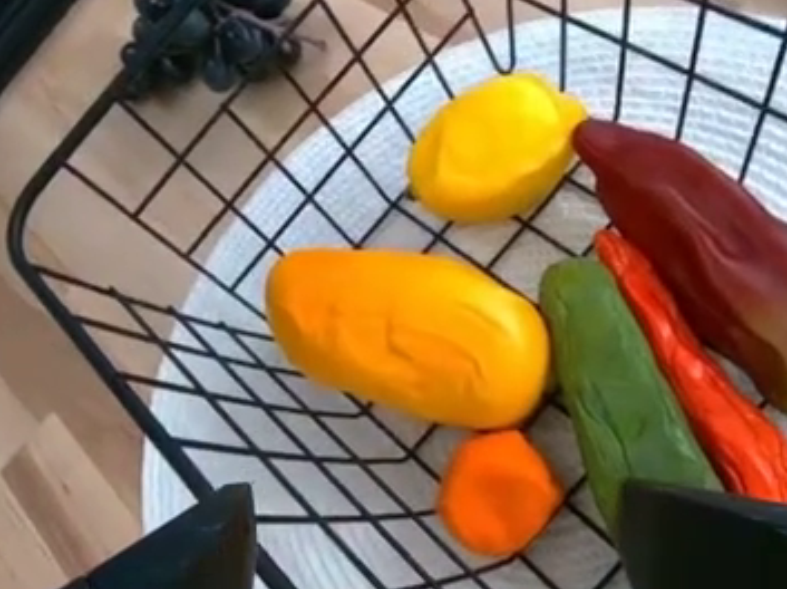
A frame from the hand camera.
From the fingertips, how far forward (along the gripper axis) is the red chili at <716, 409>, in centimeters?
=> 11.4 cm from the fingertips.
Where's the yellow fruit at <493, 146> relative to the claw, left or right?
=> Right, as far as I can tell.
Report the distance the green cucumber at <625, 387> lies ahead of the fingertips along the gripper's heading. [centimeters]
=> Roughly 12.0 cm.
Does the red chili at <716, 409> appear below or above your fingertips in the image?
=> In the image, the red chili at <716, 409> is above the fingertips.
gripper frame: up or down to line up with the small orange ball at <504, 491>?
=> The gripper should go down.
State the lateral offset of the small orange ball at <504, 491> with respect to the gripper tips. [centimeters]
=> About 3.2 cm to the right, I think.
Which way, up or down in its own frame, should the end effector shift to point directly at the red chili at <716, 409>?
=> For pointing at the red chili at <716, 409>, the required vertical shift in the gripper's frame is down.
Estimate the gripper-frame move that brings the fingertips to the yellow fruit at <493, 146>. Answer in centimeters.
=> Using the gripper's own axes, the move from the fingertips to the yellow fruit at <493, 146> is 3.4 cm to the right, 4.5 cm up and 19.3 cm forward.
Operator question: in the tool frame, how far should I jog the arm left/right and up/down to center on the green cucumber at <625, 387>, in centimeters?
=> It's 6.8 cm to the right and 2.5 cm down in the gripper's frame.
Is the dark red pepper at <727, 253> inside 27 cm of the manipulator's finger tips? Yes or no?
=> yes
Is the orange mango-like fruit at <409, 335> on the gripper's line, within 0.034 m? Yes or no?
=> yes
